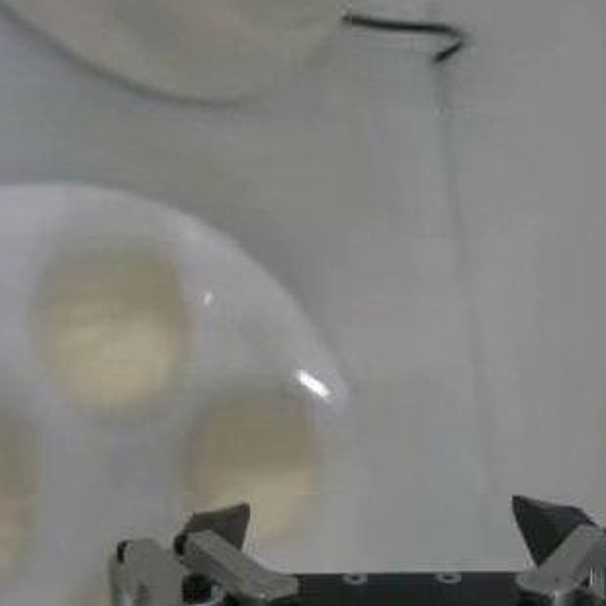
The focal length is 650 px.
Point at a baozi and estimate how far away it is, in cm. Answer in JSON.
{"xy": [112, 327], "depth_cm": 34.0}
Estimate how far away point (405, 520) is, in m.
0.458
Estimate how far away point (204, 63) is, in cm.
41.9
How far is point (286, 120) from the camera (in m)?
0.458
